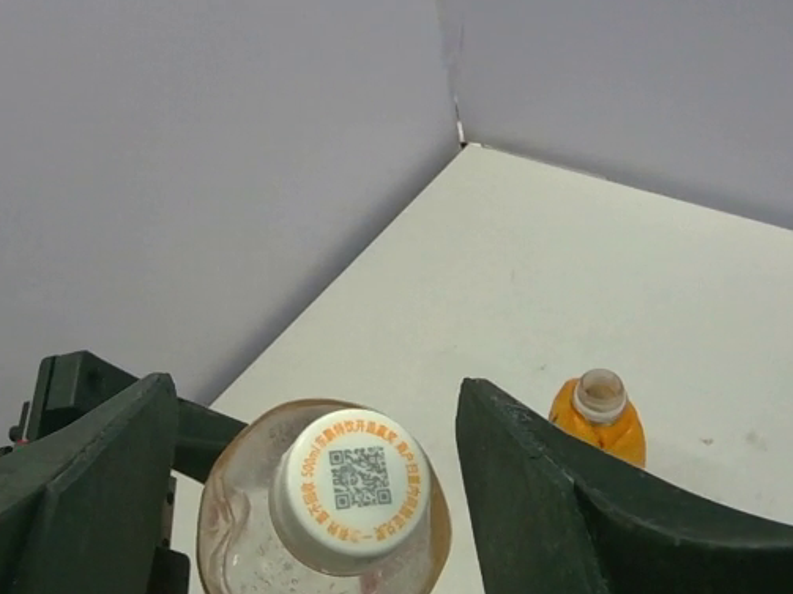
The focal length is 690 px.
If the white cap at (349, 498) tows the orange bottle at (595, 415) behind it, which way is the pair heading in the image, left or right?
left
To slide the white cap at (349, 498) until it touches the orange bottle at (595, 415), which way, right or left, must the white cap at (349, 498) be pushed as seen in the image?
right
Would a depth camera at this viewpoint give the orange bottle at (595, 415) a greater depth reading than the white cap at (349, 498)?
yes
